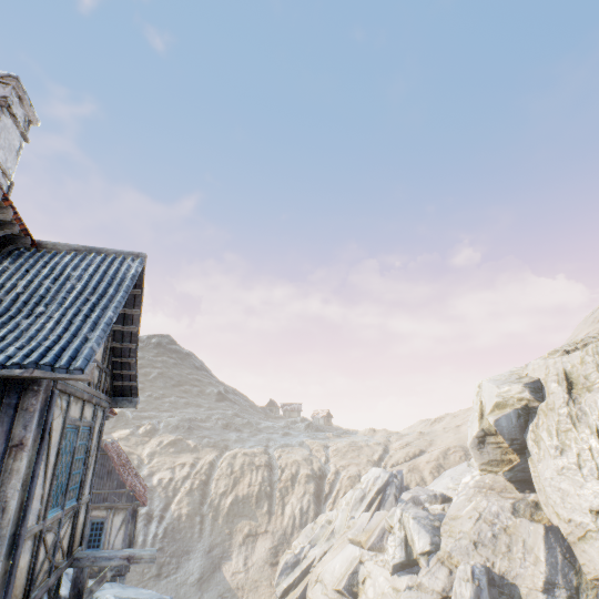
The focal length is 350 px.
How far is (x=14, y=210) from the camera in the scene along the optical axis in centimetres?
595

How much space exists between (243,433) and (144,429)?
69.1 feet

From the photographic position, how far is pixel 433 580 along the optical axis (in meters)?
26.3

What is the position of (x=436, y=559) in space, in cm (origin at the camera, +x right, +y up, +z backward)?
(1043, -2010, -2752)

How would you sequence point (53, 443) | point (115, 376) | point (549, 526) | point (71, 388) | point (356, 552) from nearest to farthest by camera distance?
point (53, 443)
point (71, 388)
point (115, 376)
point (549, 526)
point (356, 552)

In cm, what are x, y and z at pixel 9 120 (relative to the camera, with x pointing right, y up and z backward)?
(-734, 450, -864)

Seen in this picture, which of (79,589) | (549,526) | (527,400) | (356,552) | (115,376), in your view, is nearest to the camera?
(79,589)

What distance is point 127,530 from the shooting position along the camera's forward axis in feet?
55.6

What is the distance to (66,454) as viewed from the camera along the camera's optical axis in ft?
18.4

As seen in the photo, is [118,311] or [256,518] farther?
[256,518]

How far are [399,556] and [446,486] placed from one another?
12.6 meters

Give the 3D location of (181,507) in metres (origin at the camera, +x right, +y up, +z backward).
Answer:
(-15.13, -26.50, -43.60)

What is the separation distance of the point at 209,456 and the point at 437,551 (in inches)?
1620

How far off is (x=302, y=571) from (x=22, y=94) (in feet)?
137

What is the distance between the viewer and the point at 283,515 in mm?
44386

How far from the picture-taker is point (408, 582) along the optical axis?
2757cm

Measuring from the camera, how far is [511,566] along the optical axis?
80.3ft

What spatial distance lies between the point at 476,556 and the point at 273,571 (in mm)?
20454

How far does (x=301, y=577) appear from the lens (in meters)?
33.9

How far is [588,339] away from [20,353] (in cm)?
3694

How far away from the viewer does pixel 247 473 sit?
5283 centimetres

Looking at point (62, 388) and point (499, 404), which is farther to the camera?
point (499, 404)

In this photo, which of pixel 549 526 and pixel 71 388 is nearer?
pixel 71 388
